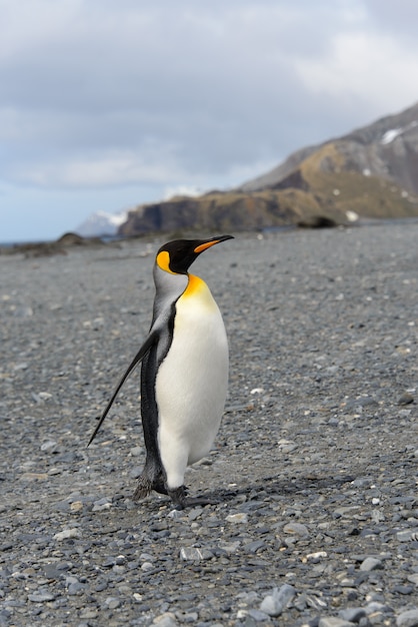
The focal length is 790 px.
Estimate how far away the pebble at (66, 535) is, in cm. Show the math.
Opposite edges: (52, 537), (79, 531)
True size ≈ 14.0 cm
Size in the image = sqrt((79 - 52)^2 + (537 - 531)^2) = 28 px
Distance = focal length * true size / size in the image = 790 * 14.0 / 28 = 395.0 cm
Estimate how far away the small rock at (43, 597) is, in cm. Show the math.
Opposite edges: (28, 598), (54, 595)
True size ≈ 11.1 cm
Size in the image = sqrt((54 - 28)^2 + (598 - 595)^2) = 26 px
Distance = focal length * true size / size in the image = 790 * 11.1 / 26 = 337.3 cm
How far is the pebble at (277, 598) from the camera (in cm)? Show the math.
Opposite edges: (264, 613), (292, 586)
True size ≈ 14.4 cm
Size in the image = sqrt((292 - 264)^2 + (613 - 586)^2) = 39 px
Distance = focal length * true size / size in the image = 790 * 14.4 / 39 = 291.7 cm
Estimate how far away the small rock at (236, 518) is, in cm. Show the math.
Opposite edges: (226, 519), (248, 517)
True size ≈ 11.0 cm
Size in the image = sqrt((248 - 226)^2 + (519 - 517)^2) = 22 px
Distance = focal length * true size / size in the image = 790 * 11.0 / 22 = 395.0 cm
